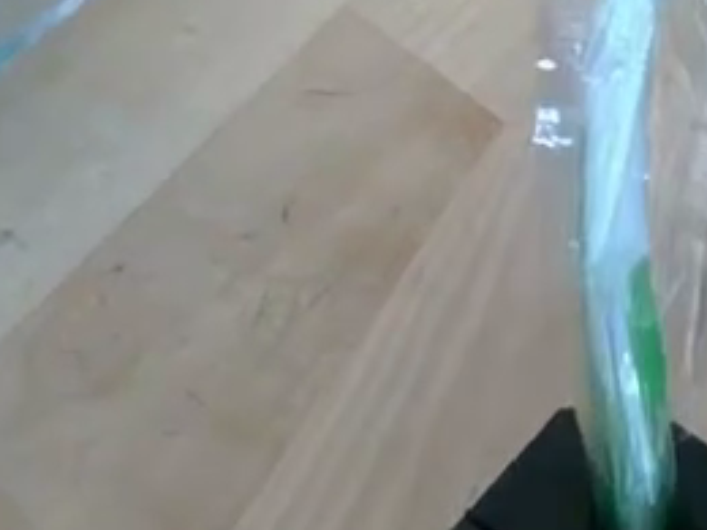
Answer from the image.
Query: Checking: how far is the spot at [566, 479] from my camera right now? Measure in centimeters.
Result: 8 cm
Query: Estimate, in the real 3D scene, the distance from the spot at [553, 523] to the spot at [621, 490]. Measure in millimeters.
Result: 17 mm
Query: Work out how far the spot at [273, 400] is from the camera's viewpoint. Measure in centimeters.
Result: 16 cm
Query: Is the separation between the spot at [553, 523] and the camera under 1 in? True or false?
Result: False
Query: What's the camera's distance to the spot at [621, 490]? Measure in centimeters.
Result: 8 cm
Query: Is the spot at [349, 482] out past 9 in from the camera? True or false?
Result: False
